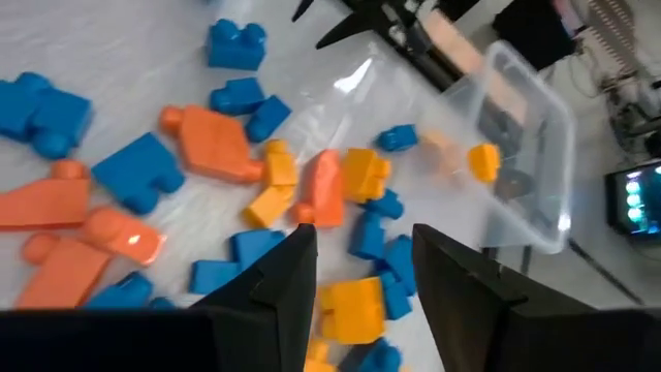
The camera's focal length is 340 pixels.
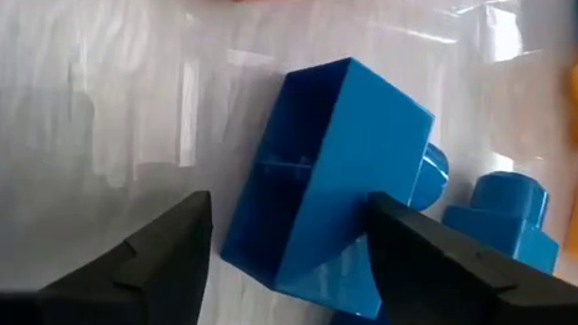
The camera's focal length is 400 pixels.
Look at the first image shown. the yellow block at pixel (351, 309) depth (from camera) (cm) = 36.2
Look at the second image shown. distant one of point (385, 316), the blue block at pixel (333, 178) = point (385, 316)
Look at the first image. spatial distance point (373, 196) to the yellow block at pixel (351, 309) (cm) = 13.6
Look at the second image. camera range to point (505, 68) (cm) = 20.4
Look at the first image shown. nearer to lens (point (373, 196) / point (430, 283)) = point (430, 283)
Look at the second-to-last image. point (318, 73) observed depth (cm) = 49.4
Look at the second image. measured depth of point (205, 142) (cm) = 11.9
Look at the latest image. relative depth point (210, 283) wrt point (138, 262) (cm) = 5.7
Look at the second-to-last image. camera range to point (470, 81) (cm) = 46.9
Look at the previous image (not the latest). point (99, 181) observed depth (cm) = 29.9
